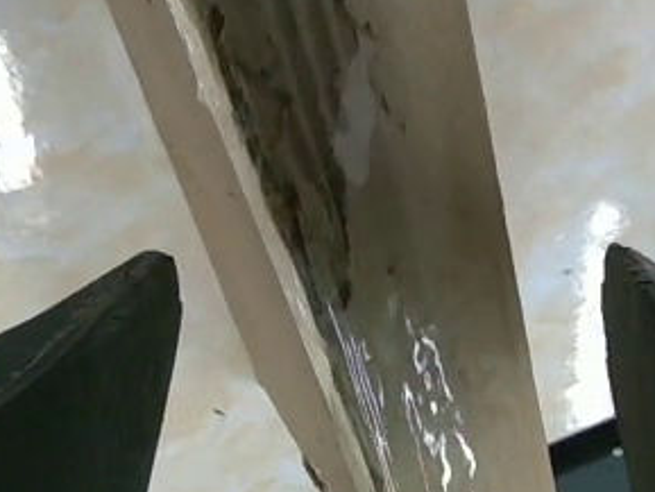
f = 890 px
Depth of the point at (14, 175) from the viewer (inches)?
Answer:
9.2in
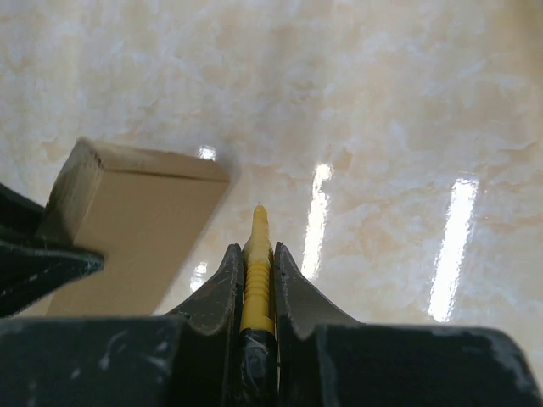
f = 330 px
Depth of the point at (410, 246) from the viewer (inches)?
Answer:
11.8in
